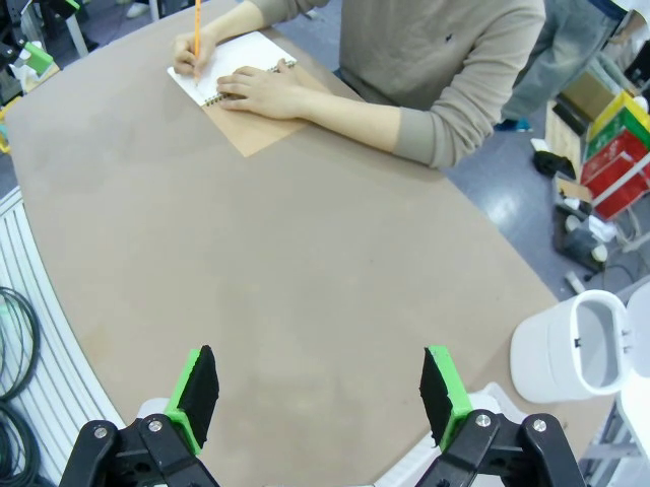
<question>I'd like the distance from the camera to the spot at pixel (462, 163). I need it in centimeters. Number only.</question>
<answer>179.5</answer>
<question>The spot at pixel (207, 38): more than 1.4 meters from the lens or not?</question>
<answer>No.</answer>
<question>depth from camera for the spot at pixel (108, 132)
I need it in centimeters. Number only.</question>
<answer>53.8</answer>
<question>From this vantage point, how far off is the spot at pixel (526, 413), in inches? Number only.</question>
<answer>17.5</answer>
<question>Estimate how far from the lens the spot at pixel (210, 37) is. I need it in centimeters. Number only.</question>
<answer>58.8</answer>
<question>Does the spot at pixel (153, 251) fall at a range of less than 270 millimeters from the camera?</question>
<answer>No.</answer>
